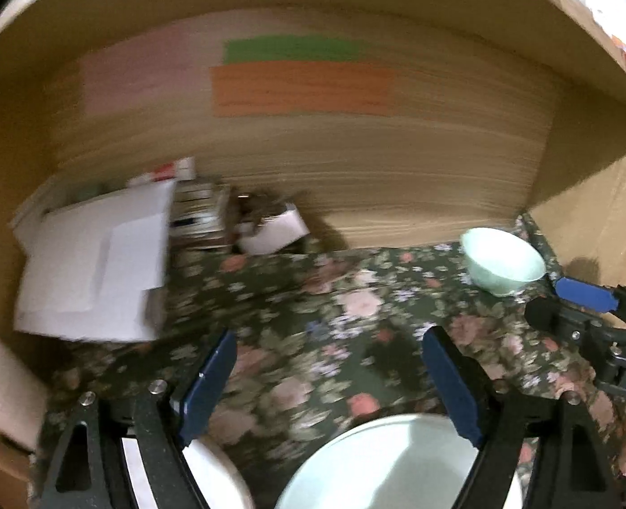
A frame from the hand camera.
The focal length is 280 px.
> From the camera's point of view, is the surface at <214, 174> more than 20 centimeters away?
Yep
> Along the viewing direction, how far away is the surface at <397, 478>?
16.8 centimeters
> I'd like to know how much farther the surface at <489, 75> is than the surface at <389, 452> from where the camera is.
8.2 centimeters
